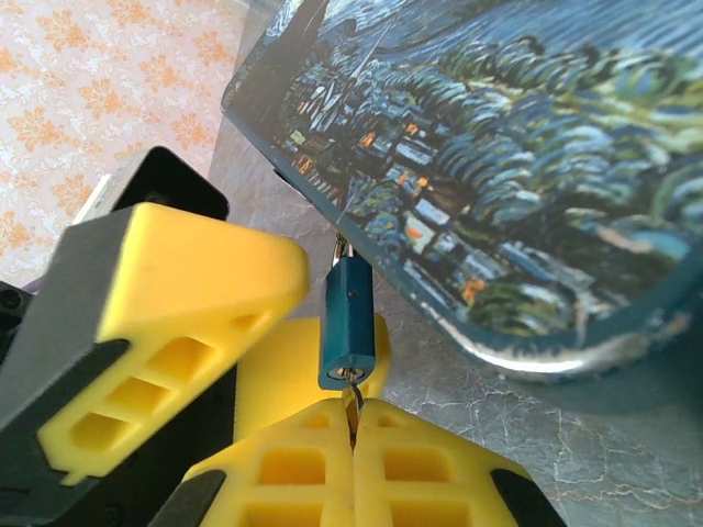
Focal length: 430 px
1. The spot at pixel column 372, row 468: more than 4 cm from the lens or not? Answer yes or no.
yes
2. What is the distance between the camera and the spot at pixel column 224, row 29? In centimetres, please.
Its depth is about 70.1 cm.
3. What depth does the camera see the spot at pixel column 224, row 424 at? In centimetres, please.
About 13.3 cm from the camera.
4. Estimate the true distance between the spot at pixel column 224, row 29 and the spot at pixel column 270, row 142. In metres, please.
Around 0.718 m, point to point.
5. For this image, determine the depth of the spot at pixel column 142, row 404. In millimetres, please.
The camera is 86 mm from the spot at pixel column 142, row 404.
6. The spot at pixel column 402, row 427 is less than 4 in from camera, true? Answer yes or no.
yes
